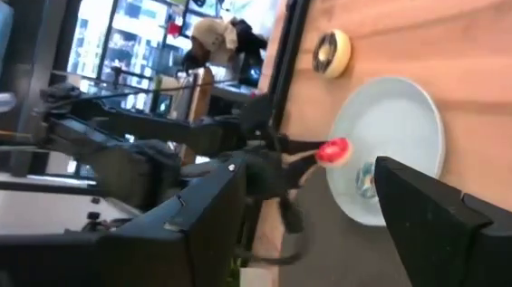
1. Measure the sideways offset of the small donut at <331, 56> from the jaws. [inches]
right: 2in
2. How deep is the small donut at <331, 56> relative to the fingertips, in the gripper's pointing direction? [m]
0.39m
